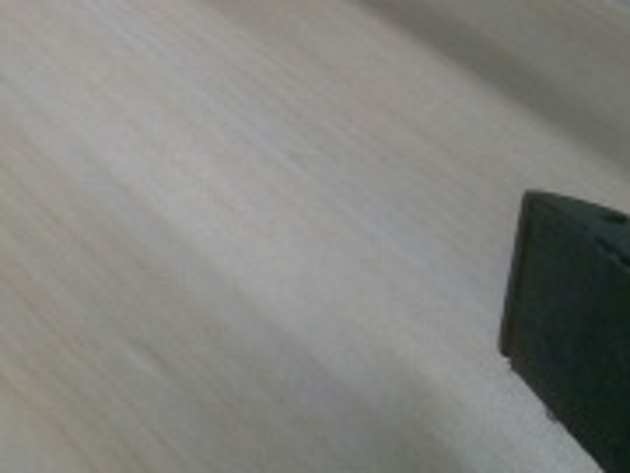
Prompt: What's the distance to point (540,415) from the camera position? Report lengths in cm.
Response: approx. 14.1 cm

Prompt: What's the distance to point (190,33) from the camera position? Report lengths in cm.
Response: approx. 16.5 cm

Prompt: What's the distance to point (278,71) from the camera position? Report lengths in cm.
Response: approx. 16.2 cm

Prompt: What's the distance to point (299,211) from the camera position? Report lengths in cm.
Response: approx. 15.1 cm

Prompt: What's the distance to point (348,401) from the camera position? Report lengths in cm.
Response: approx. 13.9 cm

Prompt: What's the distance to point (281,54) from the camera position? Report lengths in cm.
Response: approx. 16.4 cm

